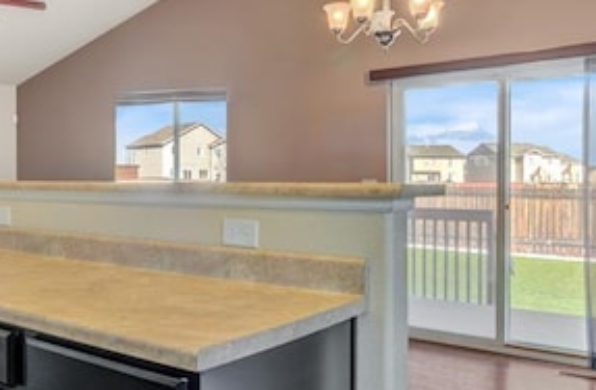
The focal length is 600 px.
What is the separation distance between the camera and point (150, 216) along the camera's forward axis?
6.53ft

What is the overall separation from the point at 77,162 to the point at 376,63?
362 cm

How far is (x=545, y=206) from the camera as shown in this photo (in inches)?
186

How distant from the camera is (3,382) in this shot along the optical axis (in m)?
1.35

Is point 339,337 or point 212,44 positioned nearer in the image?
point 339,337

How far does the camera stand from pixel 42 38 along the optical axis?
6.11 m

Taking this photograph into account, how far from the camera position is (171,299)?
1517mm

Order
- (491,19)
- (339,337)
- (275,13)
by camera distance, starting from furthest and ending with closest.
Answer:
1. (275,13)
2. (491,19)
3. (339,337)

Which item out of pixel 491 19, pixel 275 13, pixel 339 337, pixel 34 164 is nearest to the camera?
pixel 339 337

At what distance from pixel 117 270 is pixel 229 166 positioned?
4072mm

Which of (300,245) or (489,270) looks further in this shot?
(489,270)

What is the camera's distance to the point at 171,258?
6.29ft

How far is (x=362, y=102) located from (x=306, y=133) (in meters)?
0.57

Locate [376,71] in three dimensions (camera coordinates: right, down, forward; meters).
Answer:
(0.59, -1.01, 5.14)

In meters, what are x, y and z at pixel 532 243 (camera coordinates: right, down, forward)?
(1.59, 0.34, 4.80)

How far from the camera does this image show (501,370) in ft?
14.4

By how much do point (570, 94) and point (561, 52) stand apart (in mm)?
292

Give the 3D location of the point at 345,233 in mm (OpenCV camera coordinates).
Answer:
(109, 99, 1655)

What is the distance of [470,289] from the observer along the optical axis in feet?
16.4

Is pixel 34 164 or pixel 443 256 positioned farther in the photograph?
pixel 34 164

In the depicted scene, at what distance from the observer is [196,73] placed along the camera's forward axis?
6.07 metres

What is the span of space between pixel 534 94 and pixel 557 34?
0.42 meters

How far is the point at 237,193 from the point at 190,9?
4805 millimetres
